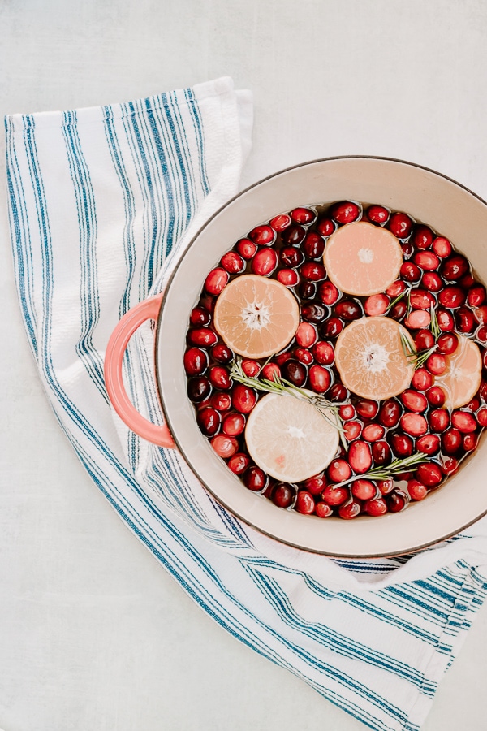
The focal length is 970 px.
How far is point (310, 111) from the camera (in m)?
0.76
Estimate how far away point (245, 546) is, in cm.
72.3
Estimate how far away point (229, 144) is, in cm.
73.4
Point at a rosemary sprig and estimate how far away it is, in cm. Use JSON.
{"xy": [389, 469], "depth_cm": 70.3}
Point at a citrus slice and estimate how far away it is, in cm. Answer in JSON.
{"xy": [290, 438], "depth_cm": 69.7}
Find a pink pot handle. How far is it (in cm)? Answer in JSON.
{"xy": [118, 378], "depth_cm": 63.0}
